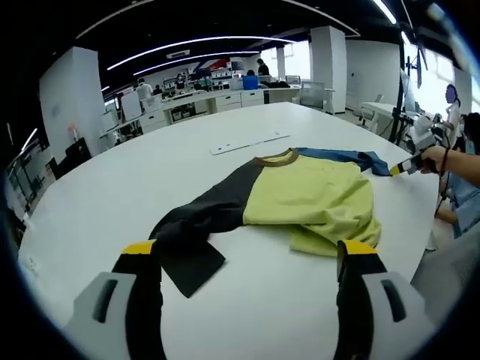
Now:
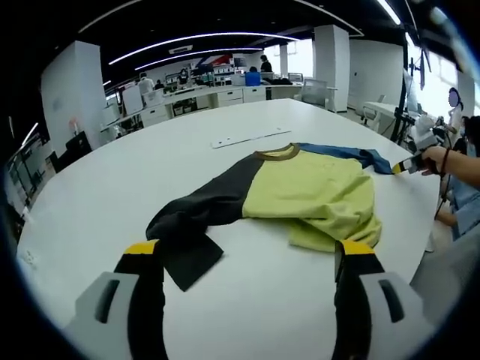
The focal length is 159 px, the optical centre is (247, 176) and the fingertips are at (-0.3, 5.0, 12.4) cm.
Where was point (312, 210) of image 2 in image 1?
[312, 216]
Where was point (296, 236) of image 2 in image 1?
[297, 241]
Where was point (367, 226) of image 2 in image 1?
[367, 230]
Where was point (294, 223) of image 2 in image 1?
[294, 228]
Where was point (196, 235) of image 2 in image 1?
[199, 243]
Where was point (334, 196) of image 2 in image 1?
[333, 200]
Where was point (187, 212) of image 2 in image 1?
[189, 220]
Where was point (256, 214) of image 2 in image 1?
[256, 221]
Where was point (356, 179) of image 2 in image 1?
[355, 183]
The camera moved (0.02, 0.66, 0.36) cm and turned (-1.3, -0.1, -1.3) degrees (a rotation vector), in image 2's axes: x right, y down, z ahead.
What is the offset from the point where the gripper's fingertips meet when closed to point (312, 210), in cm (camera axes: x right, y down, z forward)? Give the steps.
In image 1: (312, 216)
Lens distortion: small
With the camera's turn undone = (312, 216) rotated by (1.3, 0.1, 1.3) degrees = (311, 214)
Parallax in y = 214 - 210 = 4 px, too small to triangulate
Estimated depth ≈ 20.8 cm
Right of the camera ≈ 9.3 cm
Down from the camera ≈ 4.7 cm
Offset = (right, down, depth) - fingertips = (9.3, 4.7, 20.8) - (-0.3, 5.0, 12.4) = (9.6, -0.3, 8.4) cm
Between the fingers? no
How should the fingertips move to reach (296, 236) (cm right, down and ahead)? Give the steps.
In image 1: (297, 241)
Lens distortion: small
With the camera's turn undone = (297, 241) rotated by (1.3, 0.1, 1.3) degrees = (295, 238)
Parallax in y = 238 - 236 = 2 px, too small to triangulate
Estimated depth ≈ 21.9 cm
Right of the camera ≈ 7.4 cm
Down from the camera ≈ 8.9 cm
Offset = (right, down, depth) - fingertips = (7.4, 8.9, 21.9) - (-0.3, 5.0, 12.4) = (7.7, 3.9, 9.5) cm
Between the fingers? no
